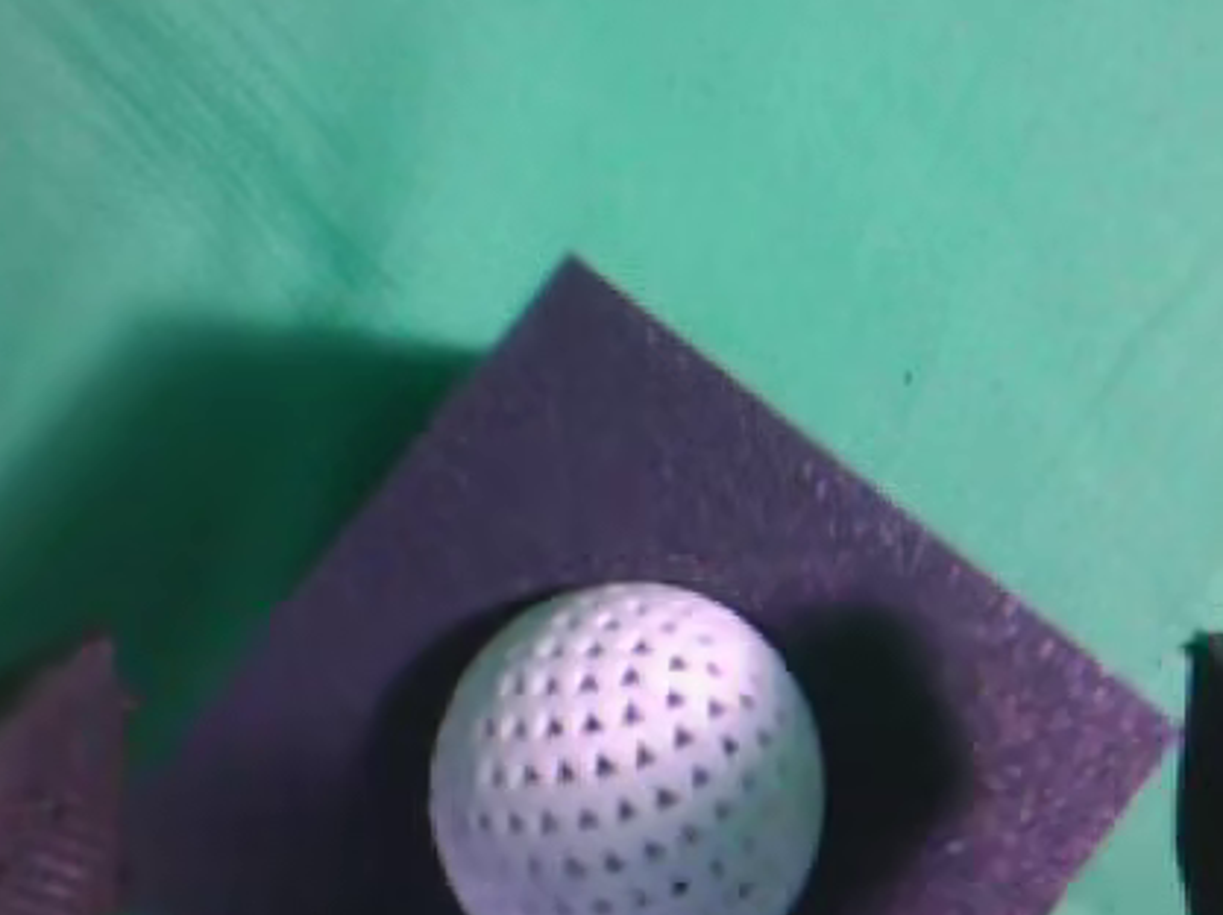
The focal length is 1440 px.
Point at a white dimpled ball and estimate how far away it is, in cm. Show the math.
Pixel: (623, 790)
Edge pixels: (429, 791), (822, 791)
Span in pixels = 822 - 429 = 393 px
Real span ≈ 4.0 cm
Distance from the camera = focal length × real span / span in pixels = 1440 × 4.0 / 393 = 14.7 cm
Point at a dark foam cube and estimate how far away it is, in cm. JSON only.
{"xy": [939, 602], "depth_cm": 15.5}
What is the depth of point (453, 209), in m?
0.253
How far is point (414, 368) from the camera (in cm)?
24.8
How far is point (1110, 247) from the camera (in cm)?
24.9
